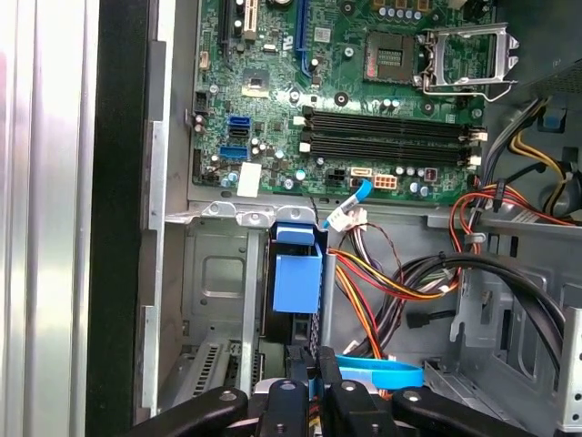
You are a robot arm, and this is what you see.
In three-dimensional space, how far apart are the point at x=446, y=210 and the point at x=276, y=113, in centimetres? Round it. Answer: 17
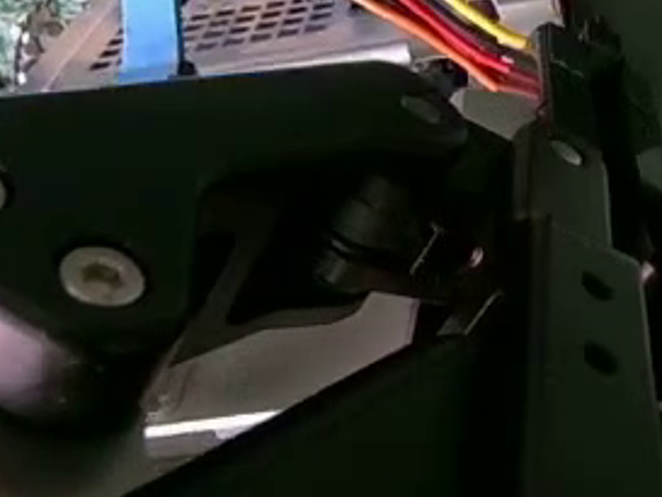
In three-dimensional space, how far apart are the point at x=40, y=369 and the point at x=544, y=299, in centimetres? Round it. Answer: 4
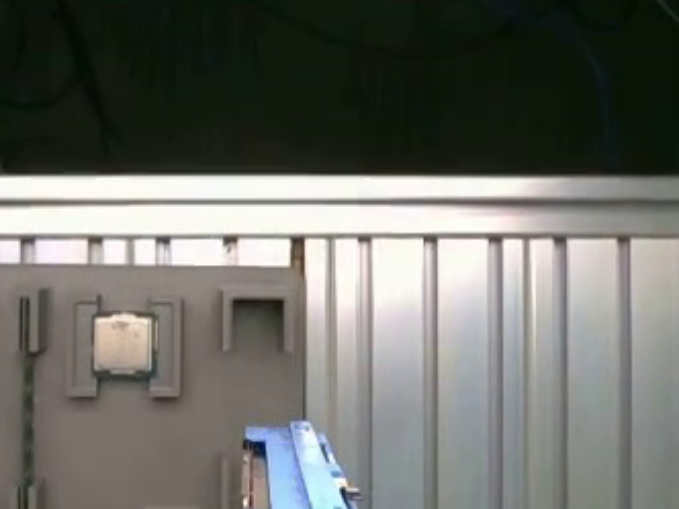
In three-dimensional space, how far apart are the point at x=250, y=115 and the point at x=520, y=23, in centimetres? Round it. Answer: 47
